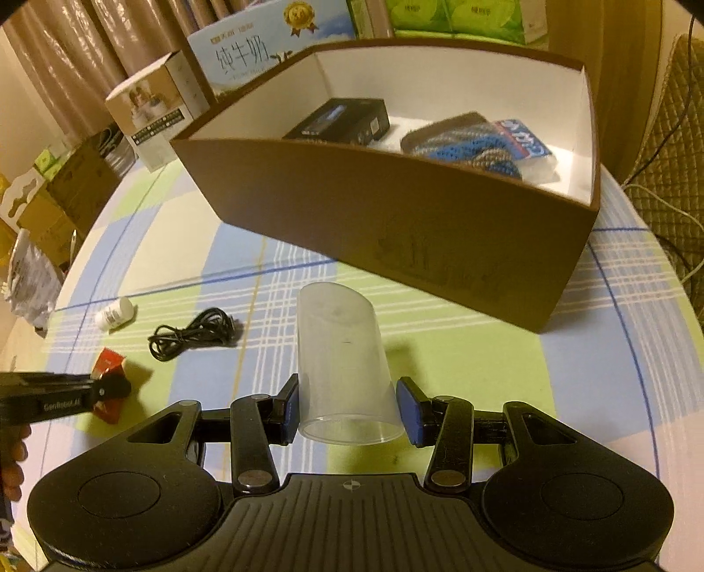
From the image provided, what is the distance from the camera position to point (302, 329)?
0.14 metres

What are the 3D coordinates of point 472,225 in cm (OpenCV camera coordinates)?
(6.2, -4.1, 15.7)

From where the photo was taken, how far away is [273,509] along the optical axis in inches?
1.91

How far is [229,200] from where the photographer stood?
29.3 centimetres

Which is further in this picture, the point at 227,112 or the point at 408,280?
the point at 227,112

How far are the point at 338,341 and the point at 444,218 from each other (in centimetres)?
8.8

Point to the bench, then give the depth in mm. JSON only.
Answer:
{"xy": [572, 374], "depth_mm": 179}

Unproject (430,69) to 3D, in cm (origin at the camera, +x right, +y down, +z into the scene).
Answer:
(9.1, -26.8, 29.7)

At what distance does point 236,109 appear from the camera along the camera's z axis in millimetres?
299

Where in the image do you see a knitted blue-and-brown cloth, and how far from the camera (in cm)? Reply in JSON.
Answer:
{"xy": [462, 141], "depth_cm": 24.9}

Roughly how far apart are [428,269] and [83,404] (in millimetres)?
263

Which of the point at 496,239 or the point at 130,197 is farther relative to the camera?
the point at 130,197

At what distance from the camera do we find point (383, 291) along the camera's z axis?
0.827ft

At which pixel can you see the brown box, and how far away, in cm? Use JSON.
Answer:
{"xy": [396, 229], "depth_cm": 19.6}

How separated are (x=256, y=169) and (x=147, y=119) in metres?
0.41

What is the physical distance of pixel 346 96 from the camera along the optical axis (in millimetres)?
392

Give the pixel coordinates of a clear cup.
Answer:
(343, 365)

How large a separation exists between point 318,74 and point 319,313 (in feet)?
1.29

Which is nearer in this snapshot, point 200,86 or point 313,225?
point 313,225

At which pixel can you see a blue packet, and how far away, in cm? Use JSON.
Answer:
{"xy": [522, 137], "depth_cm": 26.5}

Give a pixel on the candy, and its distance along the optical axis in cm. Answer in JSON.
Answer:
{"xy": [108, 411], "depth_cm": 22.3}

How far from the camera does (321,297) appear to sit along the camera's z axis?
144 mm

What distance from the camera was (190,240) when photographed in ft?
1.16
